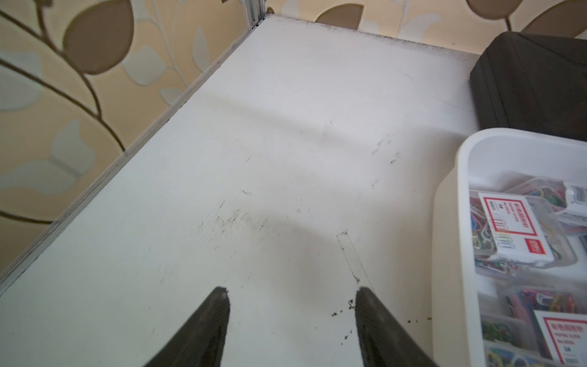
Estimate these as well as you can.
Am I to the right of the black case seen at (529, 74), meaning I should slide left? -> No
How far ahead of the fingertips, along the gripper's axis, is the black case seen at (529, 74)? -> Approx. 7.6 inches
